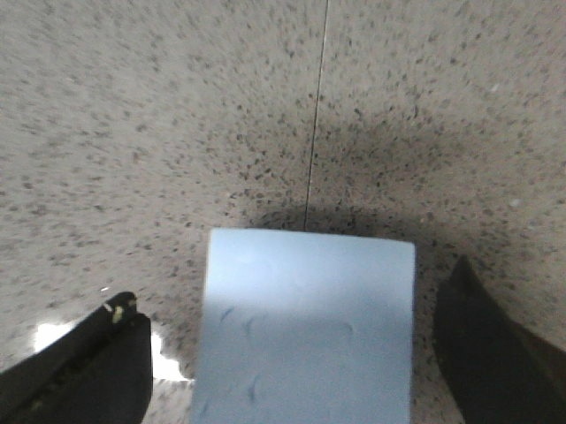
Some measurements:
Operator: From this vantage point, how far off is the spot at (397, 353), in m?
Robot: Approximately 0.116m.
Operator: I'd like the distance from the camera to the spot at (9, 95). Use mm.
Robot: Approximately 191mm.
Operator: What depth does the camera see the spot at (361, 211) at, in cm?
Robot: Approximately 18.3cm.
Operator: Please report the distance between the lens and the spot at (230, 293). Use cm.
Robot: Approximately 11.9cm.
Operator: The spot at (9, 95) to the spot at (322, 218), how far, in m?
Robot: Approximately 0.146m.
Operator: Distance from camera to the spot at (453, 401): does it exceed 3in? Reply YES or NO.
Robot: YES.
